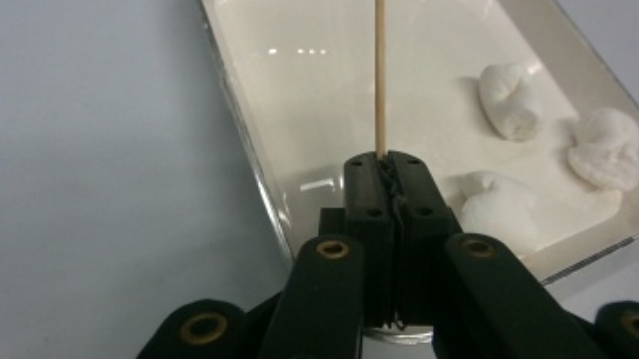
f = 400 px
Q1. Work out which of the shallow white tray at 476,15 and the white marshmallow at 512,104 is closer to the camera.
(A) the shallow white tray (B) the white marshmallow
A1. (B) the white marshmallow

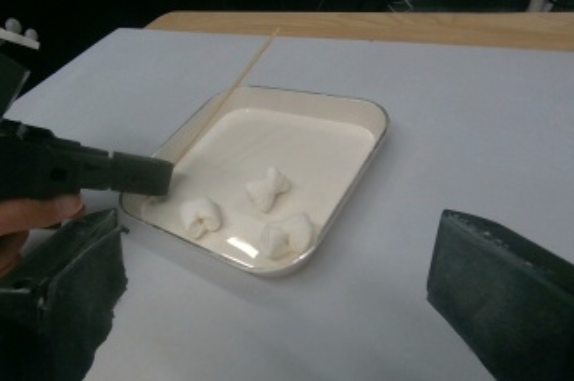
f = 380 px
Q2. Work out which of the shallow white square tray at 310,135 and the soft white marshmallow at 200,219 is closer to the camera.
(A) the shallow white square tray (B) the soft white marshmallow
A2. (B) the soft white marshmallow

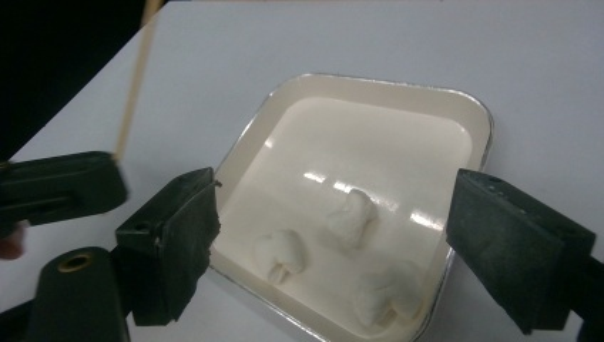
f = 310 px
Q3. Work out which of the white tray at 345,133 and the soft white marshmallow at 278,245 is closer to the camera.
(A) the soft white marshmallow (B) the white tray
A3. (A) the soft white marshmallow

